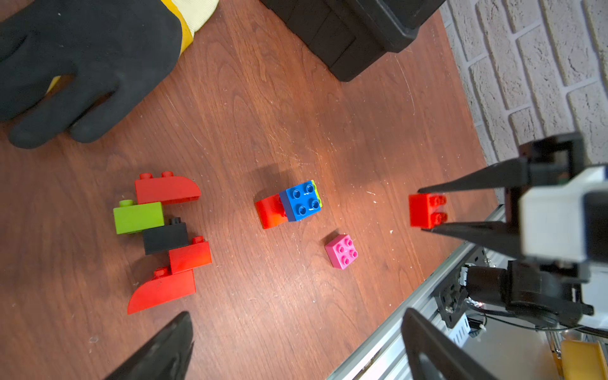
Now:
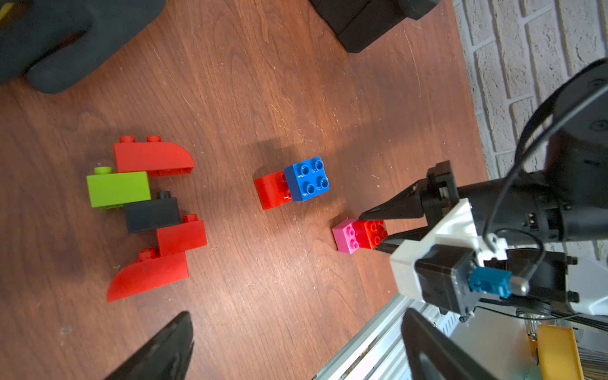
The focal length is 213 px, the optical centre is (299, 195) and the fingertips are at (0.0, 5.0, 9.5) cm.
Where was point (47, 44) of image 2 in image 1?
[85, 105]
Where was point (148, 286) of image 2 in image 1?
[161, 300]
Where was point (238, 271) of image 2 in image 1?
[241, 286]
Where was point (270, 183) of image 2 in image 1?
[269, 205]
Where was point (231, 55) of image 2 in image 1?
[232, 95]
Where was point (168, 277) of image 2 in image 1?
[178, 292]
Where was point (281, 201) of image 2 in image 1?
[279, 221]
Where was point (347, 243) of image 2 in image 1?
[339, 260]
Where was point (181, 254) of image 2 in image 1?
[190, 271]
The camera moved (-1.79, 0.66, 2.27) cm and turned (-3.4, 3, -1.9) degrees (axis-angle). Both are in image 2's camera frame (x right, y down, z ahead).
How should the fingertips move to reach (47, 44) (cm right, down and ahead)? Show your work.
In image 1: (85, 105)
Lens distortion: small
Corrected for the turn = (85, 105) rotated by (3.4, -3, 1.9) degrees = (58, 76)
Shift in y = 76 - 44 = 32 px
Pixels from centre = 76 - 195 = -119 px
Depth = (focal length * move down - pixels from centre * move ahead) / shift = (213 * 0.66 - (-119) * 2.27) / 32 = (140.58 - (-270.13)) / 32 = 410.71 / 32 = 12.8 cm
Right of the camera ≈ -15.2 cm
Down from the camera ≈ -8.5 cm
Offset = (right, down, depth) - fingertips = (-15.2, -8.5, 12.8) - (0.0, 5.0, 9.5) = (-15.2, -13.5, 3.3) cm
Between the fingers? no
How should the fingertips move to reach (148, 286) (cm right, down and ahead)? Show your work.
In image 1: (161, 300)
Lens distortion: small
Corrected for the turn = (161, 300) rotated by (3.4, -3, 1.9) degrees = (145, 283)
Shift in x = 145 - 148 = -3 px, too small to triangulate
Estimated depth ≈ 14.5 cm
Right of the camera ≈ -10.3 cm
Down from the camera ≈ 5.8 cm
Offset = (right, down, depth) - fingertips = (-10.3, 5.8, 14.5) - (0.0, 5.0, 9.5) = (-10.3, 0.8, 5.0) cm
Between the fingers? no
